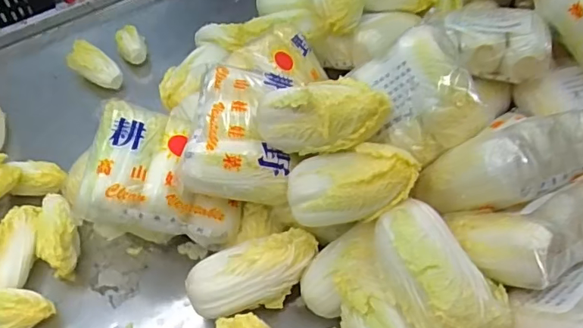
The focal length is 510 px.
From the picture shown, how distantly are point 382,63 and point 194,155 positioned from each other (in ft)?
0.72

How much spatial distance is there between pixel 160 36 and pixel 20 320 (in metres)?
0.62

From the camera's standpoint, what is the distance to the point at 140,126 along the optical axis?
59.2 cm

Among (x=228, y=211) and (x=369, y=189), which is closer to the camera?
(x=369, y=189)

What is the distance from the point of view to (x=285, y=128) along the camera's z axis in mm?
528

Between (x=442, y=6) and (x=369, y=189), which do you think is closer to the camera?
(x=369, y=189)

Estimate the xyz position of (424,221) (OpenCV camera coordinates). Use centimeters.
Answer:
(12.0, 5.2, 46.4)

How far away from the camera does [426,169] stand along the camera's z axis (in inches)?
21.16

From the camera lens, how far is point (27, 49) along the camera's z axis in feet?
3.34

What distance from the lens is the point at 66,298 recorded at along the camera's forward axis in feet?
2.07

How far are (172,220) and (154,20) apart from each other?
60.4cm

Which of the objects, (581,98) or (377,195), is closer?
(377,195)

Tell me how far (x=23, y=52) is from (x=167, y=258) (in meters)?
0.62

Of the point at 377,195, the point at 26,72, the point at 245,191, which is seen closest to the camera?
the point at 377,195

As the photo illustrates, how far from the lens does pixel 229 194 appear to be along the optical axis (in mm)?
545

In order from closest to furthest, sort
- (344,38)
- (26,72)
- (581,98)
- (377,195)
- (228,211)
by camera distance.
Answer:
(377,195) → (228,211) → (581,98) → (344,38) → (26,72)

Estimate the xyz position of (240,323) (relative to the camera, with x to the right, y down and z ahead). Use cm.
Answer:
(-5.3, 16.7, 53.5)

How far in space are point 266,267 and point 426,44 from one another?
28.8cm

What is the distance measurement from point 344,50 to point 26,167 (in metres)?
0.49

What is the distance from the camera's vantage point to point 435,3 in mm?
804

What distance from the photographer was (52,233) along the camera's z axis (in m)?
0.63

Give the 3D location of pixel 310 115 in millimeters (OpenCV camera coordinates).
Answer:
(18, -48, 502)

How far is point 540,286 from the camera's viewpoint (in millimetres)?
411
